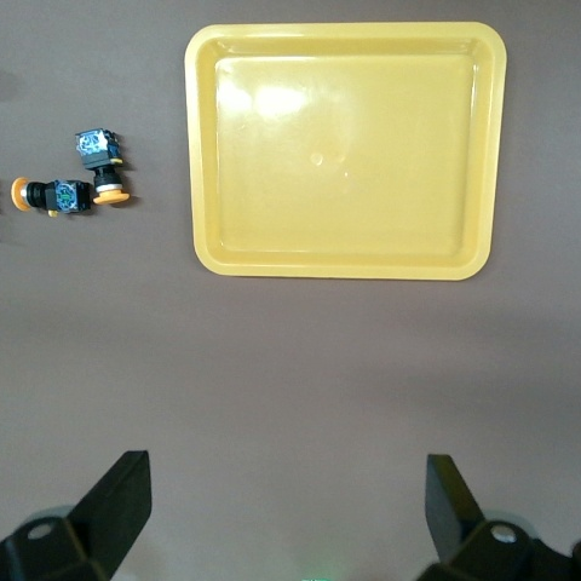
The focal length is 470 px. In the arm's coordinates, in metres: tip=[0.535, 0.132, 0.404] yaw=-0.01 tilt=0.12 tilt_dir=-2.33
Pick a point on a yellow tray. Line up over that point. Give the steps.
Yellow tray: at (343, 139)
Where the gripper would land: (337, 277)
Error right in the picture ≈ 0.006 m
Error up in the picture ≈ 0.154 m
Picture right, in the arm's axes = (cos(yaw), sin(yaw)) = (cos(-0.01), sin(-0.01)) = (1.000, -0.010)
Picture up, in the arm's axes = (-sin(yaw), cos(yaw)) = (0.010, 1.000)
Move = error right × picture right + error up × picture up = 0.006 × (1.000, -0.010) + 0.154 × (0.010, 1.000) = (0.008, 0.154) m
New position = tip + move = (0.535, 0.132) + (0.008, 0.154) = (0.543, 0.286) m
Length of the move = √(0.008² + 0.154²) = 0.154 m
Lined up to begin with (within 0.02 m)? 0.154 ≥ 0.02, so no
